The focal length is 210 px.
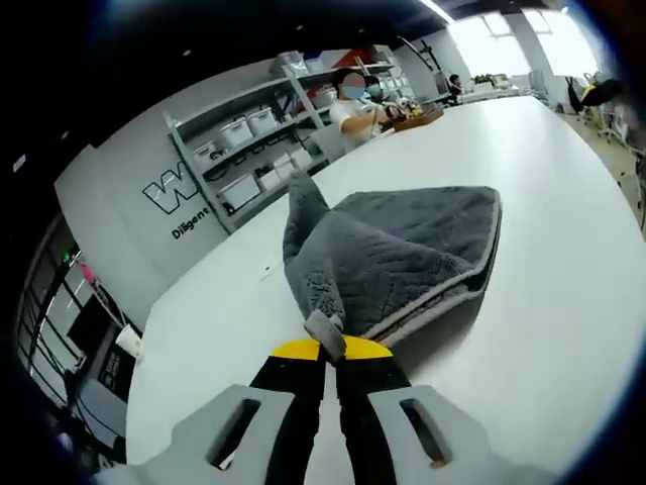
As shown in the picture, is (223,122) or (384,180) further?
(223,122)

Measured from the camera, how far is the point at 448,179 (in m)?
0.343

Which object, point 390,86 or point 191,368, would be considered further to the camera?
point 390,86

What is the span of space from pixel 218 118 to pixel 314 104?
1.366m

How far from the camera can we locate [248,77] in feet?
7.426

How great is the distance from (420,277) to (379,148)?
3.004ft

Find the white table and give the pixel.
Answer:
(546, 333)

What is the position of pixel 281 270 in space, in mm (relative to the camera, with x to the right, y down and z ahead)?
(-81, 50, 372)

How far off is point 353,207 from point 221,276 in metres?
0.381

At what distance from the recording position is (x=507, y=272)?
0.143 metres

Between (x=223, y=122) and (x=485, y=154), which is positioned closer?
(x=485, y=154)

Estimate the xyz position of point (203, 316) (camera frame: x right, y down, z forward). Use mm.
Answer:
(-257, 155, 372)

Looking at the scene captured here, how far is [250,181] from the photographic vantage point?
219.2 centimetres

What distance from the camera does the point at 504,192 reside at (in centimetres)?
22.5

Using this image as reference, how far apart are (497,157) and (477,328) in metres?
0.390

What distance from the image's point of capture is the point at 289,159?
243.8 cm

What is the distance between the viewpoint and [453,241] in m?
0.203

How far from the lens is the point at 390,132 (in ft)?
4.161

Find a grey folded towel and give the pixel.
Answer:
(404, 243)
